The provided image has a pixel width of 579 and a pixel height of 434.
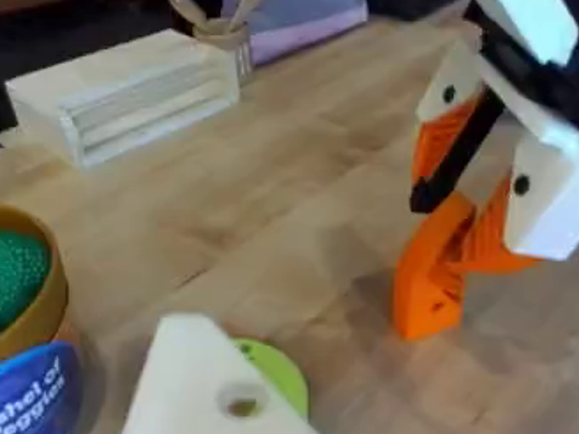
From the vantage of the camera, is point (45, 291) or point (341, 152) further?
point (341, 152)

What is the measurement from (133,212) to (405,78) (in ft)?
1.142

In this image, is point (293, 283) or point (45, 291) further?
point (293, 283)

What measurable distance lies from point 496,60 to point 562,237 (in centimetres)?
8.9

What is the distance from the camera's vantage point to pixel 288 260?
462 millimetres

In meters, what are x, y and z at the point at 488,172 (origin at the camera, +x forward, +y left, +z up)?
(0.542, -0.169, 0.038)

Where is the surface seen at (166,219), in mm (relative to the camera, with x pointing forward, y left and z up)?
(516, 97, -2)

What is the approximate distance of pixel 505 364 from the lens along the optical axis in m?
0.368

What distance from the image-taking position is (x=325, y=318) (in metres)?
0.410

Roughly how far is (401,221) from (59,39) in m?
2.838

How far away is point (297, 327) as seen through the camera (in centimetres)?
40.5

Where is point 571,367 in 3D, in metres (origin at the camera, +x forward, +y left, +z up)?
(0.363, -0.164, -0.088)

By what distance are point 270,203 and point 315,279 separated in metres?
0.102

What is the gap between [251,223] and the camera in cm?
50.3

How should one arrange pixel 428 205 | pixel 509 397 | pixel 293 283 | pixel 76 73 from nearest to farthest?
pixel 509 397, pixel 428 205, pixel 293 283, pixel 76 73

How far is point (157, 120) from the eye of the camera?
63.5 cm

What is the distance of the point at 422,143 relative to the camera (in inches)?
15.09

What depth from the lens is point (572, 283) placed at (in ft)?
1.382

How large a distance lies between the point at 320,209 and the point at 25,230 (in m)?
0.235

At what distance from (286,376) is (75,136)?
33.2 centimetres

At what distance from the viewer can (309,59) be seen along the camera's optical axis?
2.535ft

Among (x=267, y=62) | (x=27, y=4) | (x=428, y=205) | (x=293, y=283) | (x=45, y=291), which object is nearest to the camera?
(x=45, y=291)

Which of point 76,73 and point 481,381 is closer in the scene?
point 481,381
